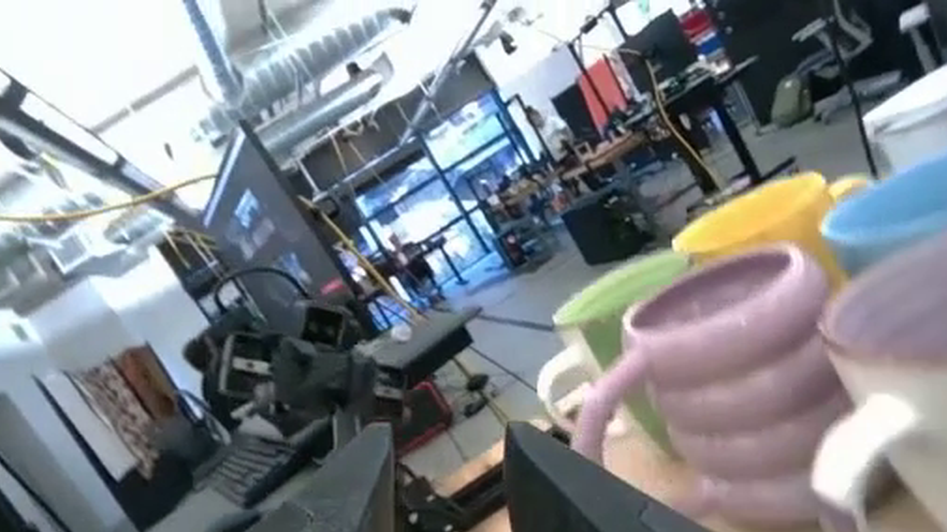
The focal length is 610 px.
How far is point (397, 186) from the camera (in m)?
5.129
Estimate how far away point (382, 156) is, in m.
5.117
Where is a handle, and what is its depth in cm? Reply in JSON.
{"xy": [882, 429], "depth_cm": 18.0}
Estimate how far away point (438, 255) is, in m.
5.115
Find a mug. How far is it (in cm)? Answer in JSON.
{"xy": [725, 354], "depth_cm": 25.8}
